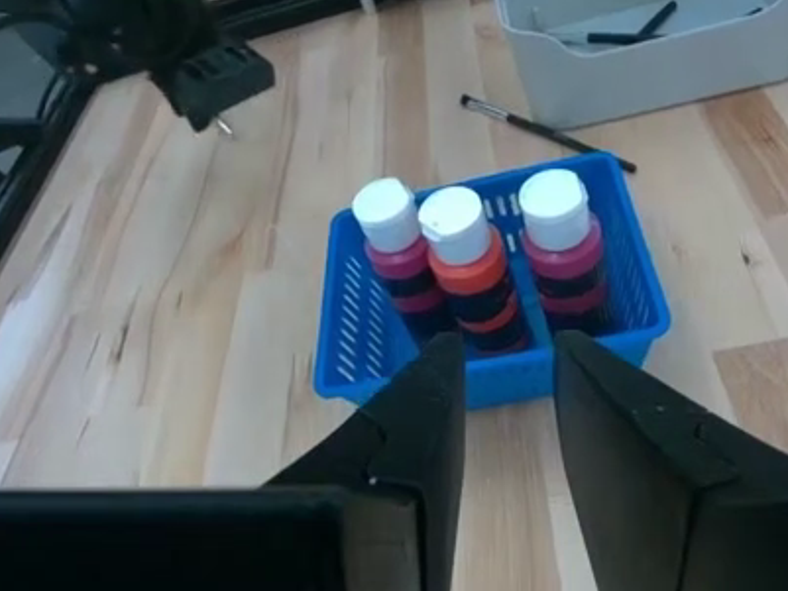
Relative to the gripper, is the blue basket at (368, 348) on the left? Yes.
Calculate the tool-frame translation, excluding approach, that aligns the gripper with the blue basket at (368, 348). Left 6 cm; down 10 cm.
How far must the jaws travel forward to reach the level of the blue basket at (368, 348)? 19 cm.
